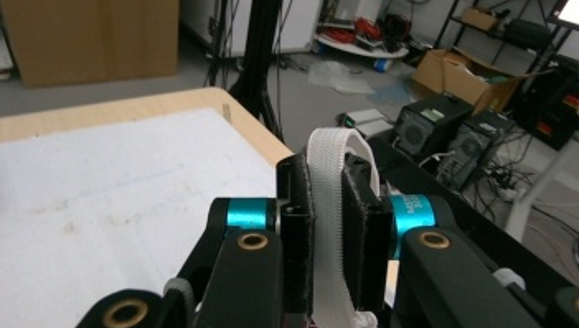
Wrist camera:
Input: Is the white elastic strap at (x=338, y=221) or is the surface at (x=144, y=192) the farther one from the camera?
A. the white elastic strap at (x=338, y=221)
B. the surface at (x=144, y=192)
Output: B
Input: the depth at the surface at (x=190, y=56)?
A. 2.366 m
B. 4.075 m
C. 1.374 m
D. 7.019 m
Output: A
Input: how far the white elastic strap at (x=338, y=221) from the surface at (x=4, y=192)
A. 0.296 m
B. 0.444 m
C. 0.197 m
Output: B
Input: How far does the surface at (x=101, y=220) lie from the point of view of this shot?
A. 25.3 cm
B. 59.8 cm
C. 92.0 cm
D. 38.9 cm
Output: D
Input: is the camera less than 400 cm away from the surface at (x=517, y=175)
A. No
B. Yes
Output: B
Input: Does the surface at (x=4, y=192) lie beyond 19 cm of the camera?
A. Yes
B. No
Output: A
